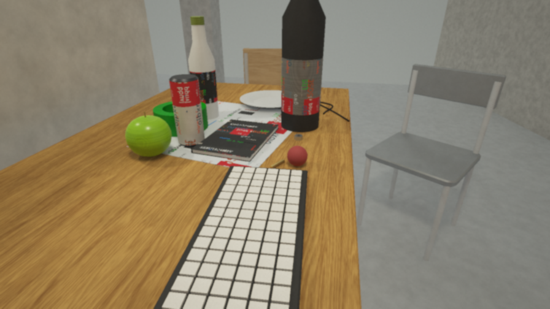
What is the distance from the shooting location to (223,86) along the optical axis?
3.483 feet

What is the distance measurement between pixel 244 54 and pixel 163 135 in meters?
1.820

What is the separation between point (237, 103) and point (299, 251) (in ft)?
2.001

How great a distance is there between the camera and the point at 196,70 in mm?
704

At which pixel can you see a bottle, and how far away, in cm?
(204, 67), 70.2 cm

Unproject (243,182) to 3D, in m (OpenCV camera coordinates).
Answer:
(-0.047, 0.042, 0.461)

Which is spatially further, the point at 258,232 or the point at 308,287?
the point at 258,232

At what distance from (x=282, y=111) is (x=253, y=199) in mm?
319

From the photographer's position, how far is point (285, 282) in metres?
0.295

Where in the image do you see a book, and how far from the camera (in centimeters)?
(236, 140), 61.8 centimeters

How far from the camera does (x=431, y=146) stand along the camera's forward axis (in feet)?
5.367

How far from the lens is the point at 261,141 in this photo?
61.2 centimetres

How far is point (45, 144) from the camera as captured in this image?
0.737 m

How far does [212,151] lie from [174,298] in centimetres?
32.6

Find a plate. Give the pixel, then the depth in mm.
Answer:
[263, 99], 906 mm

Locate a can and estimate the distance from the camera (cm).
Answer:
[187,109], 57.7 cm

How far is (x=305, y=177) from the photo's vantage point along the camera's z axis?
0.480 m

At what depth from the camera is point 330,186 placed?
0.482 m

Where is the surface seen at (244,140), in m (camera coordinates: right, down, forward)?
(-0.061, -0.028, 0.618)

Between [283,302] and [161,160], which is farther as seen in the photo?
[161,160]

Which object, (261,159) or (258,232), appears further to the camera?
(261,159)
